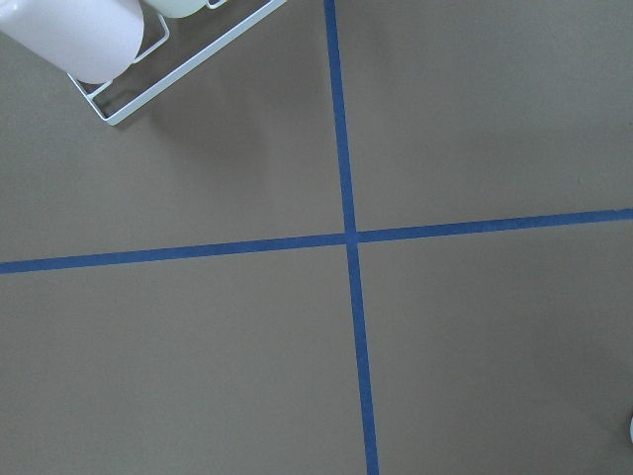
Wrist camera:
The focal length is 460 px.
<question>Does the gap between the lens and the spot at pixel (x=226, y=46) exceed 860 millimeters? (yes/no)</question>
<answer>No.</answer>
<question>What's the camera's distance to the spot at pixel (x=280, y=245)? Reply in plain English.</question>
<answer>Approximately 406 millimeters.</answer>
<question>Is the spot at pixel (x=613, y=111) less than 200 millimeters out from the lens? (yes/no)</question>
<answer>No.</answer>
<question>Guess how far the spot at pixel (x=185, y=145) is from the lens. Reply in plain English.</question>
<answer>About 413 millimeters.</answer>
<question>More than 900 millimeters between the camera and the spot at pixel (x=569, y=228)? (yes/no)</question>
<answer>No.</answer>
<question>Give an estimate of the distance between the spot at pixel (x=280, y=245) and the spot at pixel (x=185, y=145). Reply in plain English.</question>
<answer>My estimate is 124 millimeters.</answer>
